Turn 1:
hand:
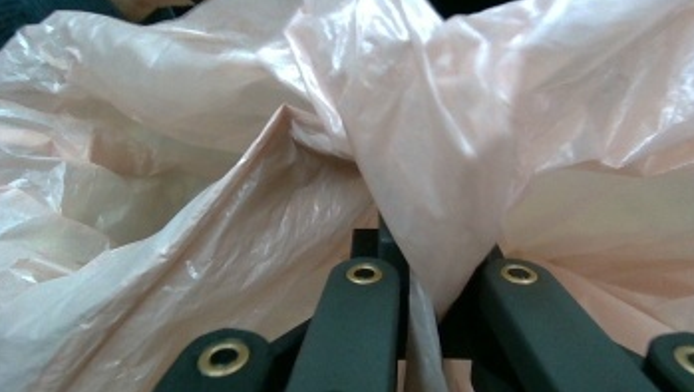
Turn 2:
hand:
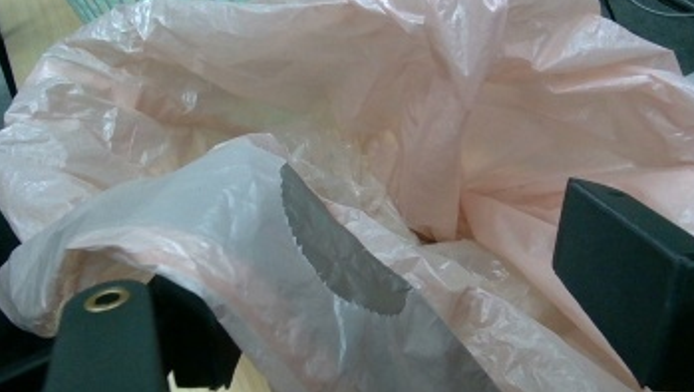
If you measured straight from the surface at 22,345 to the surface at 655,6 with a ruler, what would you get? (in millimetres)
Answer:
2177 mm
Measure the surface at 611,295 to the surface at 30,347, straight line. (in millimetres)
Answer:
349 mm
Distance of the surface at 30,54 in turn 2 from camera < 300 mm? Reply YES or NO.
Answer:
NO
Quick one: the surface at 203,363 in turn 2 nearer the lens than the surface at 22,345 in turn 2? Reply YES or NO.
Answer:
YES
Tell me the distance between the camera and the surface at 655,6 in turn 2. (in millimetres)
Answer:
1655 mm
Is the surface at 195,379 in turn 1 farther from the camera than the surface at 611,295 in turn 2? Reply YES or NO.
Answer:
NO
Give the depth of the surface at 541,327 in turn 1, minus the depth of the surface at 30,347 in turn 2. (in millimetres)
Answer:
-234 mm
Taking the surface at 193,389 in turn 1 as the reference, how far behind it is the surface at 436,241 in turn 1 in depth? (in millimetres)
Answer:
31 mm
